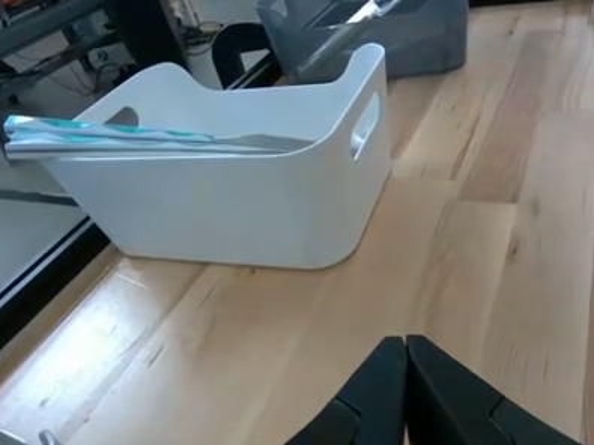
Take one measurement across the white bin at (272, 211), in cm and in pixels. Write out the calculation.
True span: about 20.2 cm
Opposite edges: (61, 183), (389, 151)
Apparent span = sqrt((389 - 61)^2 + (183 - 151)^2) = 330 px
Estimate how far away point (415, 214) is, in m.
0.308
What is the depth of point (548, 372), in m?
0.210
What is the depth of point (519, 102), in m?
0.384
